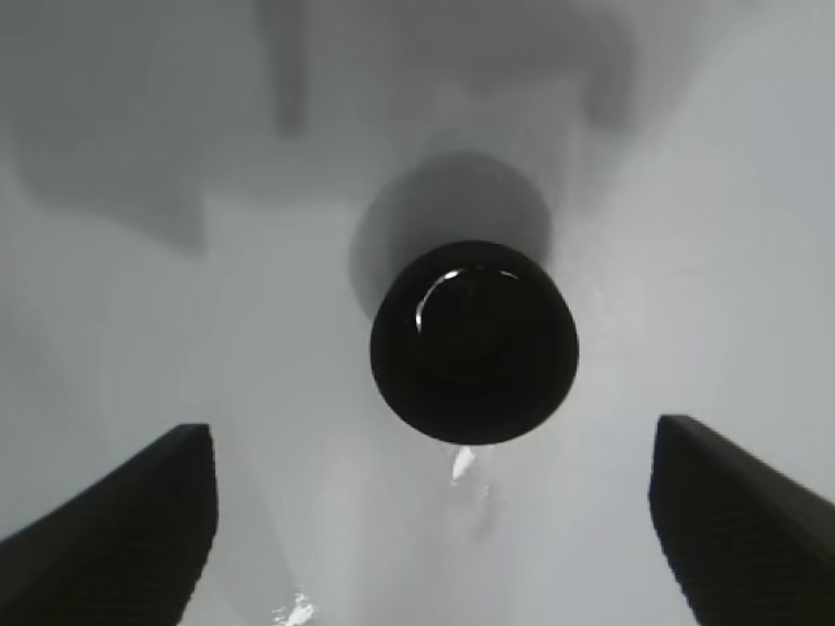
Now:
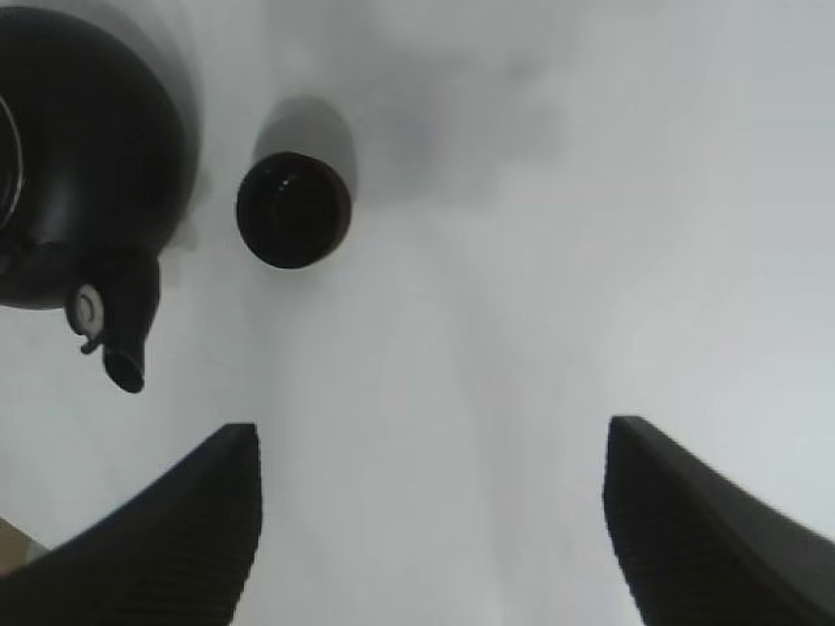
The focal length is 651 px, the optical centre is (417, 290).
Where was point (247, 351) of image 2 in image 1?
[26, 131]
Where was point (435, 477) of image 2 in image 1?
[323, 389]
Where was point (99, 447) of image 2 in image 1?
out of view
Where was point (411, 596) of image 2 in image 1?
[251, 533]
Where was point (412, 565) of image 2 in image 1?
[262, 495]
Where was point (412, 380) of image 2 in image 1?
[321, 243]
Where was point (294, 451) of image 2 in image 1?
[96, 314]
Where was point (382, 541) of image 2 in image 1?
[223, 461]
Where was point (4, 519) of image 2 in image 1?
out of view
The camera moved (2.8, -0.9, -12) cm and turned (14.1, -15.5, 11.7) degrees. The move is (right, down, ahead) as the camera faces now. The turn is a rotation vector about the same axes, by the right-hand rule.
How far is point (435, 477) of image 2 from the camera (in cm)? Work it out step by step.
In image 1: (323, 389)
Lens distortion: small
Without the rotation = (323, 389) rotated by (-14.1, 15.5, -11.7) degrees = (541, 563)
Disparity in x = 541 - 435 = 106 px
Pixels from centre = 541 - 417 = 124 px
Depth = (focal length * move right - pixels from centre * move ahead) / disparity = (651 * 2.8 - 124 * (-12)) / 106 = (1822.8 - (-1488)) / 106 = 3310.8 / 106 = 31.2 cm
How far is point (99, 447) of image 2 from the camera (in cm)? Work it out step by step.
In image 1: out of view, so can't triangulate
Estimated depth ~ 35.8 cm
